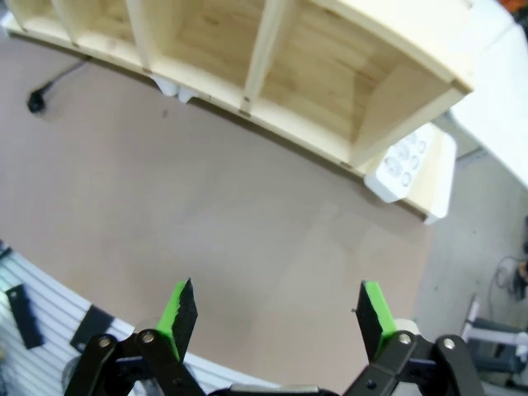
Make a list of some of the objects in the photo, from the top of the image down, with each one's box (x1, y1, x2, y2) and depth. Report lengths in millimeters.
- wooden cubby shelf: [3, 0, 472, 175]; 511 mm
- white table: [446, 0, 528, 188]; 730 mm
- black power plug: [26, 56, 92, 115]; 430 mm
- white power strip: [364, 125, 433, 203]; 469 mm

